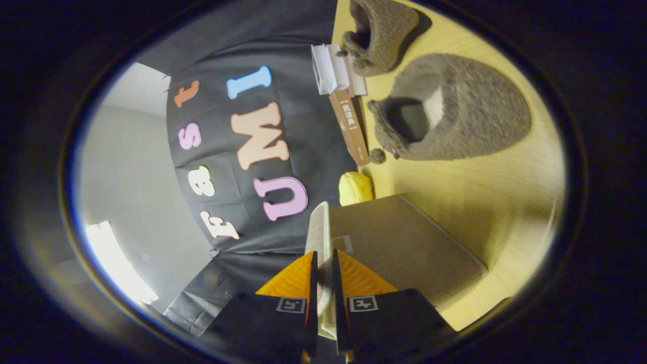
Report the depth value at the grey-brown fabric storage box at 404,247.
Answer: That's 16.4cm.
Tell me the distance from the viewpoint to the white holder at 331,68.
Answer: 34.0cm, roughly.
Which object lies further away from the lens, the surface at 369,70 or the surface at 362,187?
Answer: That would be the surface at 362,187.
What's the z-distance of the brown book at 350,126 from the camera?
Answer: Approximately 45.5cm.
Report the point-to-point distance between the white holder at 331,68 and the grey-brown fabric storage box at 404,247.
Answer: The distance is about 49.5cm.
